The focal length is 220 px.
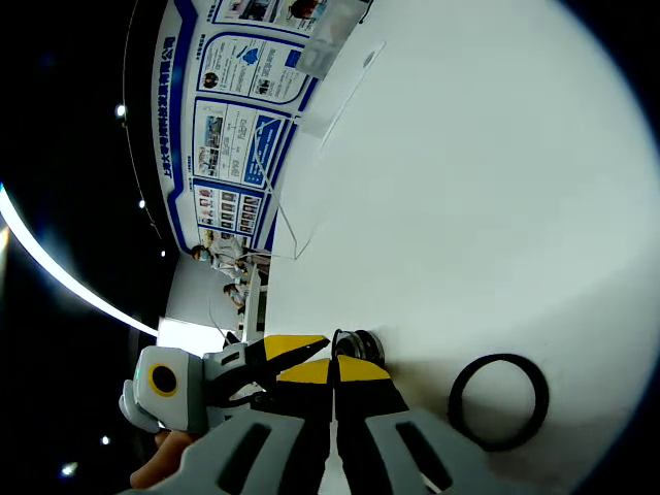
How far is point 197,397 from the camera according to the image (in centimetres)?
12.9

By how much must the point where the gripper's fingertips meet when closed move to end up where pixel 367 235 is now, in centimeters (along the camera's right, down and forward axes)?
(2.4, -7.8, 5.3)

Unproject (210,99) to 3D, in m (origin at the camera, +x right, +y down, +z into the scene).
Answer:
(-1.244, -1.573, 1.509)

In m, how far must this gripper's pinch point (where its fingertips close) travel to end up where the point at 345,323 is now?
0.06

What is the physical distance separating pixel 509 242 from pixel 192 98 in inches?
102.10

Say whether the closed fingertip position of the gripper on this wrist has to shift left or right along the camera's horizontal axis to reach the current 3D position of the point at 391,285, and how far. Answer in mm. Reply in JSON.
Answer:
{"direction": "right", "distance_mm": 33}

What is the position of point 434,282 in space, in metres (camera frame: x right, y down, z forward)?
(0.052, 0.014, 0.104)

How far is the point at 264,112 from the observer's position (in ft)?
5.87

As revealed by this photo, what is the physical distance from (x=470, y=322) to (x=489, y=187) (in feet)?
0.20

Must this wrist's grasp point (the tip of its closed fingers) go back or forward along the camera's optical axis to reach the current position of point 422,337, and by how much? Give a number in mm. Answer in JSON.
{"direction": "back", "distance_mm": 23}

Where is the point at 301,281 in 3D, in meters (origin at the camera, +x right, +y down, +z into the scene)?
(-0.052, 0.041, 0.341)

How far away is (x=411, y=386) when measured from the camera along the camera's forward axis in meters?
0.10

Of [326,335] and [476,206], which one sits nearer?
[476,206]

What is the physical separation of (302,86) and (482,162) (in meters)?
2.19

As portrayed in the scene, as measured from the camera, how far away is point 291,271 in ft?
1.39

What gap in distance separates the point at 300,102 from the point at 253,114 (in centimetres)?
50.6

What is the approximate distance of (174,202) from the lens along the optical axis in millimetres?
2655

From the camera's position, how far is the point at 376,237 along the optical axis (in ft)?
0.54

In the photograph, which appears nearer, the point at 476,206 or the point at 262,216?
the point at 476,206

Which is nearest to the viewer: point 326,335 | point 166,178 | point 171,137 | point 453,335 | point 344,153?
point 453,335

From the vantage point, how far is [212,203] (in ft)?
9.23

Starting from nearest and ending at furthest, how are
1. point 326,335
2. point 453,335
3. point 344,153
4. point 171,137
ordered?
point 453,335
point 326,335
point 344,153
point 171,137

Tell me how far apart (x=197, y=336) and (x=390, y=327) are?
4.37 m

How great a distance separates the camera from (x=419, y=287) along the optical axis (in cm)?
11.4

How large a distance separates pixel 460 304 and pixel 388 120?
178 mm

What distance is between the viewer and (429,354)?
0.10 metres

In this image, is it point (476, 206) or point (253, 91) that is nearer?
point (476, 206)
